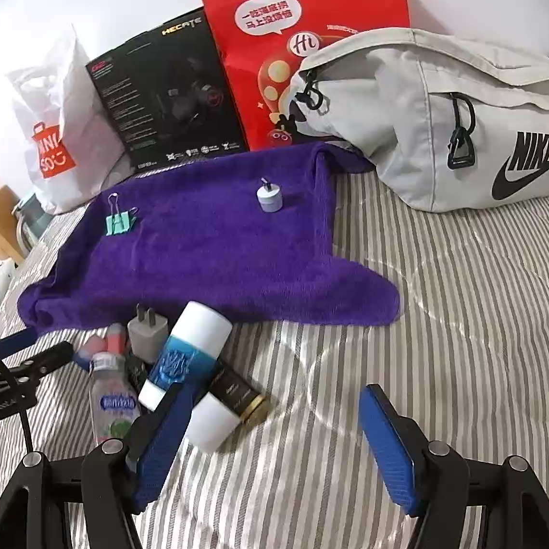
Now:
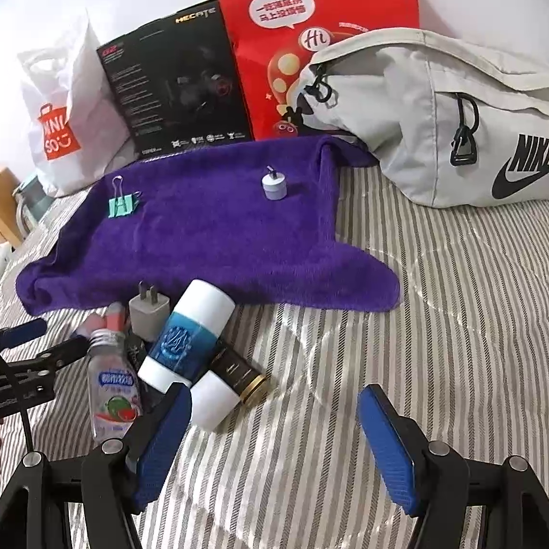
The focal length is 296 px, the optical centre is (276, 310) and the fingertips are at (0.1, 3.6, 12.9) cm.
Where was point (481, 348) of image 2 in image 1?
[484, 357]
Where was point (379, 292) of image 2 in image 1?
[378, 305]
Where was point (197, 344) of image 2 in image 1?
[195, 367]
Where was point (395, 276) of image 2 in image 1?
[395, 288]
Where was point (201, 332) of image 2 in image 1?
[198, 356]
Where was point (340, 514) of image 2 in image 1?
[342, 530]
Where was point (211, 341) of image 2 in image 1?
[209, 363]
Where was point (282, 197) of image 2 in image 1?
[278, 209]
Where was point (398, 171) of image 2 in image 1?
[395, 177]
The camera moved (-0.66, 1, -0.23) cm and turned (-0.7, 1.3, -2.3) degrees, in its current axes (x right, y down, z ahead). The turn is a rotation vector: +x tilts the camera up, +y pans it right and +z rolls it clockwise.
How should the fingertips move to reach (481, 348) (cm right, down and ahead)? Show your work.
In image 1: (484, 357)
Lens distortion: too large to triangulate
Depth by eye ≈ 17.9 cm
Right of the camera ≈ 15.2 cm
Down from the camera ≈ 2.8 cm
Offset = (right, down, depth) - fingertips = (15.2, 2.8, 17.9) - (0.1, 3.6, 12.9) = (15.1, -0.8, 5.0) cm
Between the fingers? no
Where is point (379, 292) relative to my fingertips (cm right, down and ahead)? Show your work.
In image 1: (378, 305)
Lens distortion: too large to triangulate
Depth by eye ≈ 20.3 cm
Right of the camera ≈ 7.4 cm
Down from the camera ≈ -1.3 cm
Offset = (right, down, depth) - fingertips = (7.4, -1.3, 20.3) - (0.1, 3.6, 12.9) = (7.3, -4.9, 7.4) cm
Between the fingers? no
